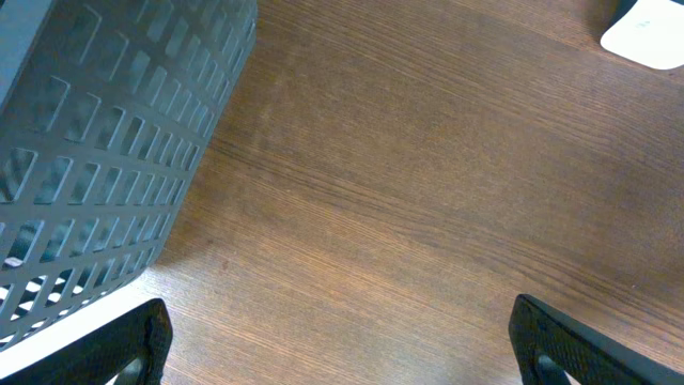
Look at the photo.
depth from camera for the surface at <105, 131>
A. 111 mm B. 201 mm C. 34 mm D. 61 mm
B

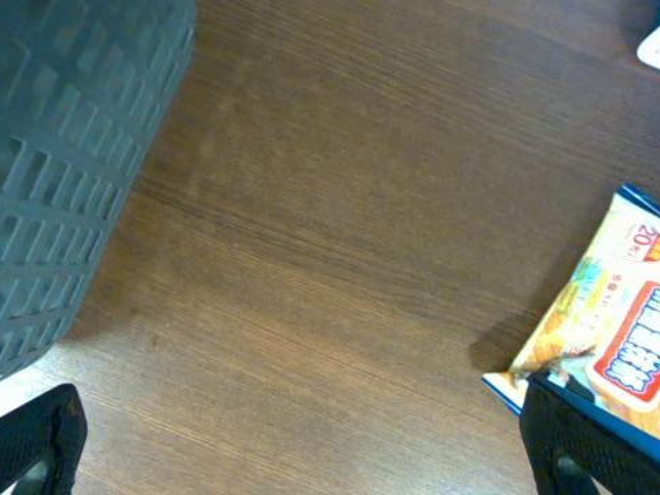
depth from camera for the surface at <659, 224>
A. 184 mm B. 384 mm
B

